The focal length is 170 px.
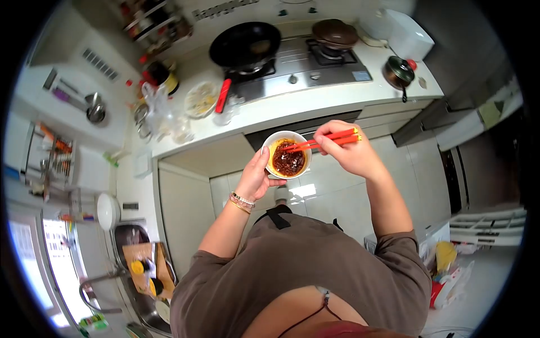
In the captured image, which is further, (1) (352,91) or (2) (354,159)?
(1) (352,91)

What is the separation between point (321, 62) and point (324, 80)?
0.366 ft

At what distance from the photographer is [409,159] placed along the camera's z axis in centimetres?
124.7

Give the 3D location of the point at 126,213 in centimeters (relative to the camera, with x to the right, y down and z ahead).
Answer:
(-73.3, 25.2, 66.0)

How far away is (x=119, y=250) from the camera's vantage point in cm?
66.6

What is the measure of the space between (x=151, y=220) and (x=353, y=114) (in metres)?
1.11

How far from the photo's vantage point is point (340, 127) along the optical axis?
0.26 meters

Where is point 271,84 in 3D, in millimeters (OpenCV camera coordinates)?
(23, -344, 680)

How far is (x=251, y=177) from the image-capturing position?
372 mm

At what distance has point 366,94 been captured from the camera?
632mm

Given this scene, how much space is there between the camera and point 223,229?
362 mm

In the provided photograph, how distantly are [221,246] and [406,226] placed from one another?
406 millimetres

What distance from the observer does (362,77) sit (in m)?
0.63

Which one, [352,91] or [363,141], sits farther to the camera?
[352,91]

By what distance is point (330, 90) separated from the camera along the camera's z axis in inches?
25.50

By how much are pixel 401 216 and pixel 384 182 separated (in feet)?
0.32

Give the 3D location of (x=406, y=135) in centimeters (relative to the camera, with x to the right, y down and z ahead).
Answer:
(124.5, -26.5, 114.5)

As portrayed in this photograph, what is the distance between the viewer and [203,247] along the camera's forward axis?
0.36m

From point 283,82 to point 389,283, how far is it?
0.74 metres

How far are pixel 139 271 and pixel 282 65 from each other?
119.0 centimetres
